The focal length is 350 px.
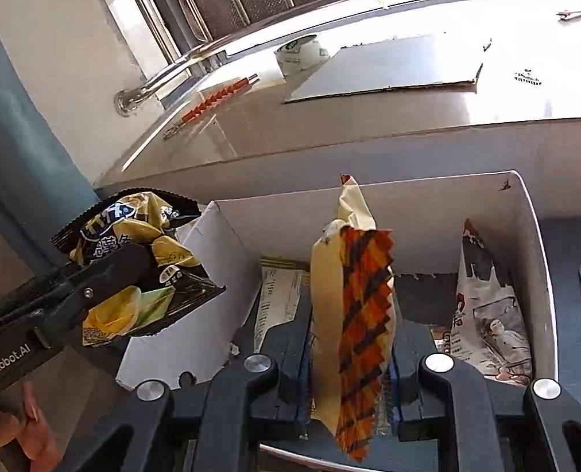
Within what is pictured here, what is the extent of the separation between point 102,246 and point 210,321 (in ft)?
0.606

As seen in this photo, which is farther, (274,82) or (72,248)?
(274,82)

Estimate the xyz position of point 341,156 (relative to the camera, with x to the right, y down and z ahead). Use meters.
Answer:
(0.051, -0.080, 0.350)

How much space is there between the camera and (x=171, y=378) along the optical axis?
289 millimetres

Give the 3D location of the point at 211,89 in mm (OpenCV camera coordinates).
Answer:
(-199, -343, 783)

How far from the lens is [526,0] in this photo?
0.465 metres

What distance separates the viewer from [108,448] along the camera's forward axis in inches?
2.19

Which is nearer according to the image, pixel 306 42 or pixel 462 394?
pixel 462 394

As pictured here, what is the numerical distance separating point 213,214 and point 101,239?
0.184 m

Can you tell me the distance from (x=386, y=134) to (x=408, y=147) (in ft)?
0.081

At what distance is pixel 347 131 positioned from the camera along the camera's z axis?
0.352m

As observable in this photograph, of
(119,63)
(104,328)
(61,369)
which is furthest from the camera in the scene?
(61,369)

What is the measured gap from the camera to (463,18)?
487mm

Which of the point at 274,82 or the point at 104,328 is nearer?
the point at 104,328

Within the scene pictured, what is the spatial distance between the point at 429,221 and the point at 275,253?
0.560 ft

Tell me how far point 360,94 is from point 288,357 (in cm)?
38.8

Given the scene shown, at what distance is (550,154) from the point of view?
0.810 feet

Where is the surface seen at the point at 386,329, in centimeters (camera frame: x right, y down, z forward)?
(1.9, 2.0, 7.0)

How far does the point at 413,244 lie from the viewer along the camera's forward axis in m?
0.292

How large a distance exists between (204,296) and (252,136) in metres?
0.310

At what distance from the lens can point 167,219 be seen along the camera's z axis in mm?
185

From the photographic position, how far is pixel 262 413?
70mm

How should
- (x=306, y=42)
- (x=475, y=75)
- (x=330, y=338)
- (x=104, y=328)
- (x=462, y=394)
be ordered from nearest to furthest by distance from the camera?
(x=462, y=394), (x=330, y=338), (x=104, y=328), (x=475, y=75), (x=306, y=42)
